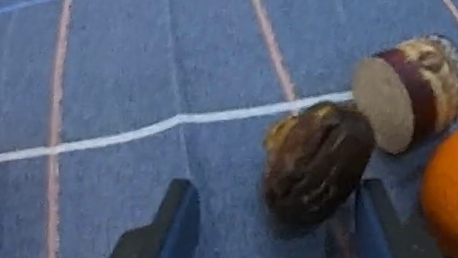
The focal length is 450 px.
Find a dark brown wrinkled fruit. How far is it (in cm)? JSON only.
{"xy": [319, 150], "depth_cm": 10.7}
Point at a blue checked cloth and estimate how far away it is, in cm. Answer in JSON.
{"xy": [100, 2], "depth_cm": 19.7}
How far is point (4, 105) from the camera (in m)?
0.156
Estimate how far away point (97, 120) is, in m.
0.153
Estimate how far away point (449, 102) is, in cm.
13.3
